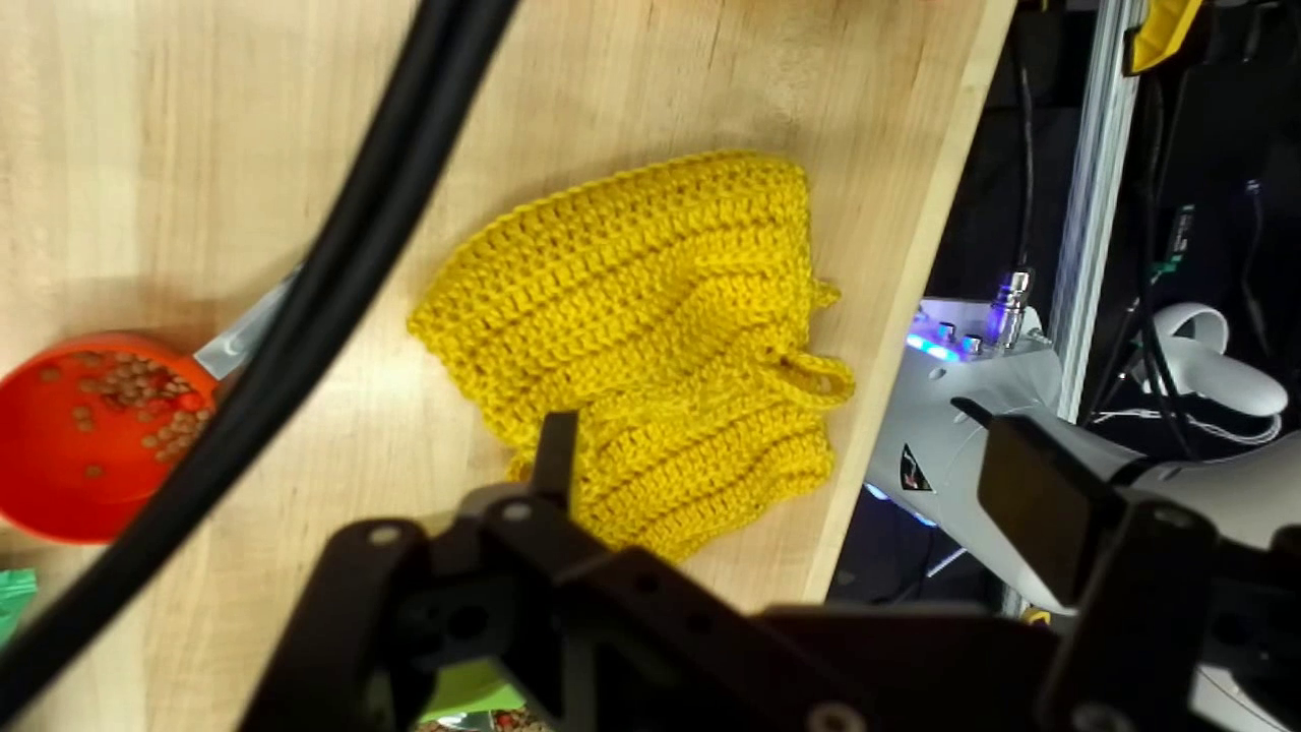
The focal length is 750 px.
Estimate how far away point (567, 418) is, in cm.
14.8
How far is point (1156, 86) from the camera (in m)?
0.582
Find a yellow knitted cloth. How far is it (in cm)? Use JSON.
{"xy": [652, 324], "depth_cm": 31.3}
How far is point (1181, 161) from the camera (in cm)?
62.0
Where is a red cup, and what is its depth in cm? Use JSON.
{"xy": [93, 437], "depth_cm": 28.9}
